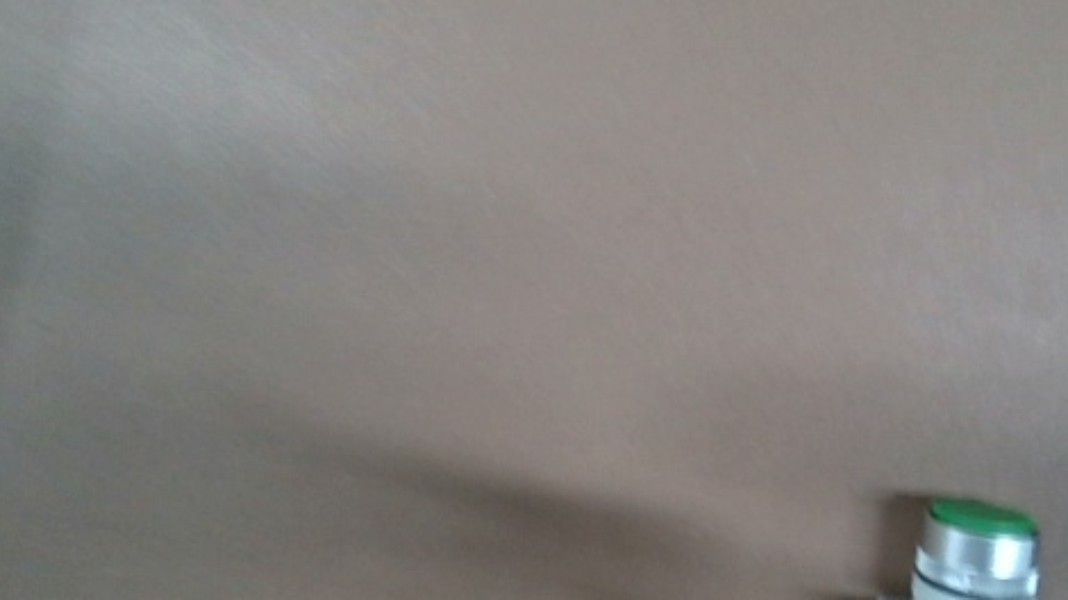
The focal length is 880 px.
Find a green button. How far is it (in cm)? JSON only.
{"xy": [971, 517], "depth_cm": 20.8}
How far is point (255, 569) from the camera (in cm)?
22.7
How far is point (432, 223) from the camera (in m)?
0.21
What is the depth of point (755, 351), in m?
0.22
